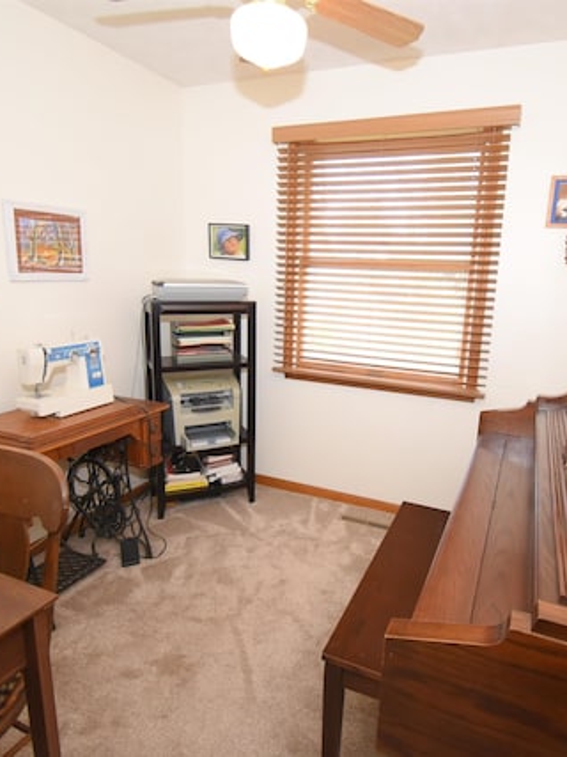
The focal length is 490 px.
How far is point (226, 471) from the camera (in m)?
2.953
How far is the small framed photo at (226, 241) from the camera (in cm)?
298.6
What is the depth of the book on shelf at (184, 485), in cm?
282.2
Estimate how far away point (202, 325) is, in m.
2.768
